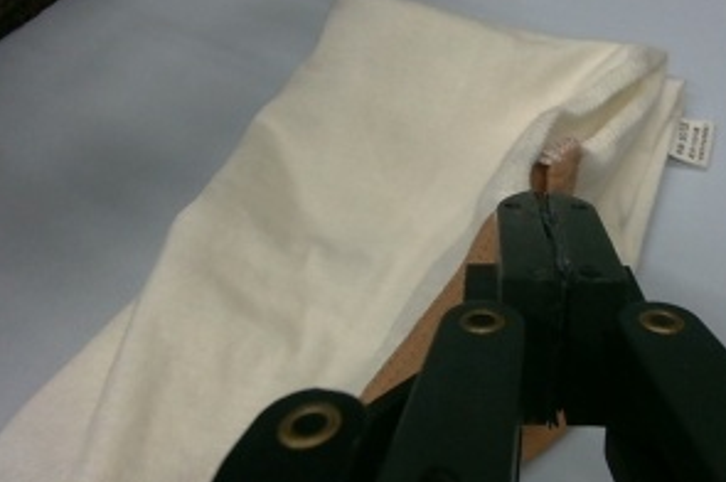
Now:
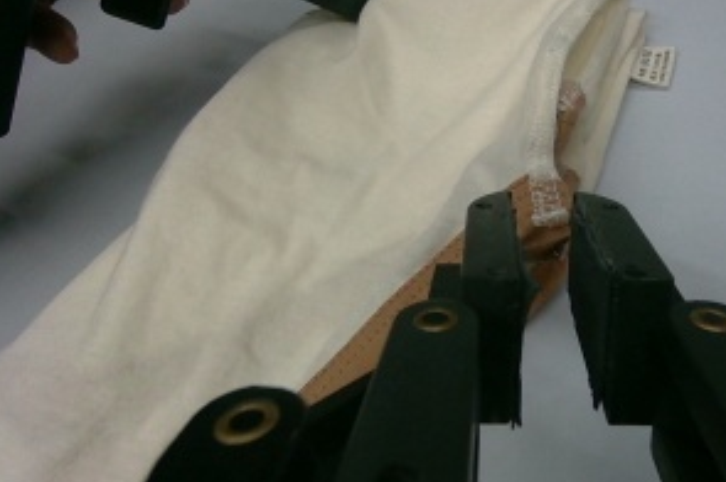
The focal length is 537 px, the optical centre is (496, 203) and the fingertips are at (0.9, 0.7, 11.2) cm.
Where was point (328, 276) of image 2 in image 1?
[347, 378]
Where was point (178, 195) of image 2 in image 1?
[178, 284]
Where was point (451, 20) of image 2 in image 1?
[475, 78]
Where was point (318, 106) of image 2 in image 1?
[326, 180]
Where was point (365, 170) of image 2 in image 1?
[381, 253]
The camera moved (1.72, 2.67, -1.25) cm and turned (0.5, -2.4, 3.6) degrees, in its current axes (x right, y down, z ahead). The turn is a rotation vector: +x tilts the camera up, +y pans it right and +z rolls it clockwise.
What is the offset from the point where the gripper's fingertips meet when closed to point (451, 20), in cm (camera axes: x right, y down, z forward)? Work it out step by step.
Match in image 1: (475, 78)
Lens distortion: small
With the camera's turn undone = (475, 78) rotated by (-0.5, 2.4, -3.6) degrees = (490, 84)
Disparity in y = 84 - 20 = 64 px
Pixels from centre = 84 - 203 = -119 px
Depth = (focal length × move down - pixels from centre × move ahead) / disparity = (537 × 2.67 - (-119) × (-1.25)) / 64 = (1433.79 - 148.75) / 64 = 1285.04 / 64 = 20.1 cm
Right of the camera = (x - centre x) × depth / focal length = (451 - 496) × 20.1 / 537 = -1.7 cm
Down from the camera = (y - centre y) × depth / focal length = (20 - 203) × 20.1 / 537 = -6.8 cm
From the fingertips = (right, down, depth) - fingertips = (-1.7, -6.8, 20.1) - (0.9, 0.7, 11.2) = (-2.6, -7.5, 8.9) cm
Between the fingers? no
